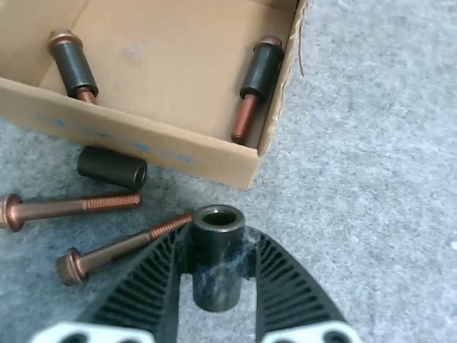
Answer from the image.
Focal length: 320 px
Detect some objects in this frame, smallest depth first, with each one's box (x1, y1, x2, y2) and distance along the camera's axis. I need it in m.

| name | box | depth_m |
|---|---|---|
| copper bolt | [56, 213, 193, 286] | 0.163 |
| copper bolt | [0, 193, 141, 232] | 0.171 |
| copper bolt | [76, 87, 97, 104] | 0.197 |
| copper bolt | [231, 95, 258, 144] | 0.198 |
| copper bolt | [48, 29, 83, 52] | 0.203 |
| copper bolt | [254, 35, 282, 50] | 0.212 |
| cardboard box | [0, 0, 307, 188] | 0.219 |

